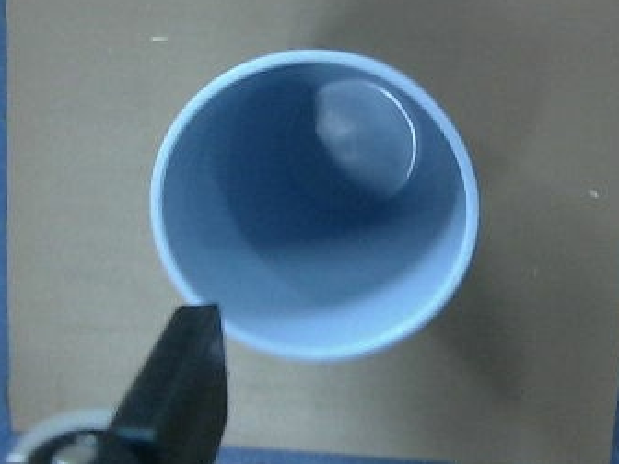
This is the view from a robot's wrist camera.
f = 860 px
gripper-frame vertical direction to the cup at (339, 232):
down
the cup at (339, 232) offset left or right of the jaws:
left 4.1 centimetres
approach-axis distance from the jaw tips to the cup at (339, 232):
12.9 centimetres
